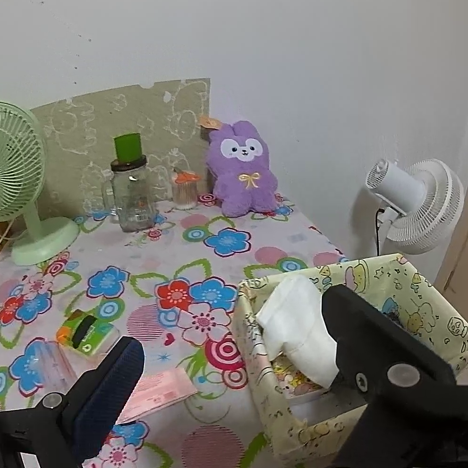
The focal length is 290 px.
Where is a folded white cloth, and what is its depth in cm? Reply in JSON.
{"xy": [298, 333], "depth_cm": 22.6}
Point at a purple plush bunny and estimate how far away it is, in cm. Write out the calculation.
Position in the image: (243, 170)
Edges: (207, 172), (269, 165)
Apparent size = √((269 − 207)² + (172 − 165)²) = 62 px
Physical size ≈ 13.3 cm
Depth = focal length × physical size / apparent size = 290 × 13.3 / 62 = 62.2 cm
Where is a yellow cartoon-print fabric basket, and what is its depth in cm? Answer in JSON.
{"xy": [439, 319], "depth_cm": 25.0}
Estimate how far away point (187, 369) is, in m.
0.296
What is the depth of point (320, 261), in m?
0.473
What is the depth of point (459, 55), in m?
0.669
